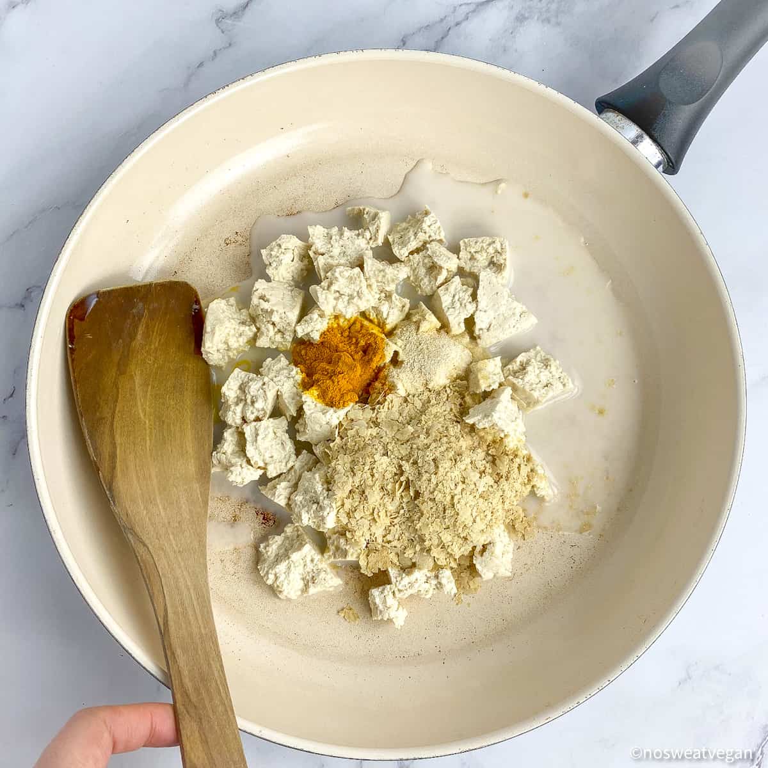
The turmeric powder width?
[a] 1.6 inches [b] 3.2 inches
a
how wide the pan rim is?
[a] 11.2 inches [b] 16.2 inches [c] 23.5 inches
a
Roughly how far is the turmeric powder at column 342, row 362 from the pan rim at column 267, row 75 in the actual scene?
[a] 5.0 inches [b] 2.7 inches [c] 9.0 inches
a
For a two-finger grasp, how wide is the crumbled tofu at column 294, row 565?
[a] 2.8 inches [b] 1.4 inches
b
